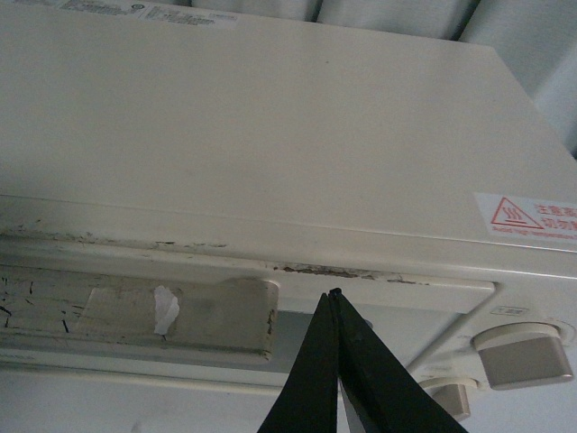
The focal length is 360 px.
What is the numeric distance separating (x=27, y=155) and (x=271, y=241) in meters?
0.102

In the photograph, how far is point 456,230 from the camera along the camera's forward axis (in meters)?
0.130

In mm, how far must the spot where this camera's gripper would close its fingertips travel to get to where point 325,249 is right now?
23

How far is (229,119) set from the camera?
0.539 ft

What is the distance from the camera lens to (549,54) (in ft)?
0.799

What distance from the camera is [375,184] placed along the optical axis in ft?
0.470

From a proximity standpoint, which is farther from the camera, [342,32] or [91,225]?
[342,32]

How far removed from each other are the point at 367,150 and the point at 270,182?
49 mm

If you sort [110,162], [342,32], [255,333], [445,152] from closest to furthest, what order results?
[255,333]
[110,162]
[445,152]
[342,32]

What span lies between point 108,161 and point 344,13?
0.616 ft

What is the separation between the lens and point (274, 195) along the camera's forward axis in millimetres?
134

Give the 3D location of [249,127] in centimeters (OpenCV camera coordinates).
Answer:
(-1.8, -4.2, 16.1)

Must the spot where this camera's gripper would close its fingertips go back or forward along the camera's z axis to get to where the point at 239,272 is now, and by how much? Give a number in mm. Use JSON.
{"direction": "forward", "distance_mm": 20}

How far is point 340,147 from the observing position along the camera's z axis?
15.8 cm

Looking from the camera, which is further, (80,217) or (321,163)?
(321,163)

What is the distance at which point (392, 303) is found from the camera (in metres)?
0.134

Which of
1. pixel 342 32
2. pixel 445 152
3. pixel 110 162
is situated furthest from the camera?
pixel 342 32

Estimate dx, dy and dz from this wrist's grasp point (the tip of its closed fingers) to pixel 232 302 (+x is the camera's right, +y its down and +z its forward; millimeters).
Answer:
(-27, 5, 20)

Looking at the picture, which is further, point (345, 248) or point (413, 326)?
point (413, 326)

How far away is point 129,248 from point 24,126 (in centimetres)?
8.3

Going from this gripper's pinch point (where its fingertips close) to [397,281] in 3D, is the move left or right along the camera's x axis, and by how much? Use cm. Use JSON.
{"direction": "right", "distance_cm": 2.9}

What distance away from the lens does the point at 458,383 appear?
19.8 cm

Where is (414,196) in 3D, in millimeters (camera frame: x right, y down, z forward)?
(49, -10, 140)

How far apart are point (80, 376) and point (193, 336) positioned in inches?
7.33

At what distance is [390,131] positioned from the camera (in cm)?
17.0

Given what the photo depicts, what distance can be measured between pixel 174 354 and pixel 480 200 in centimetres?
12.6

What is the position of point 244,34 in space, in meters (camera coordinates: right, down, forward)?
(-0.028, -0.119, 0.228)
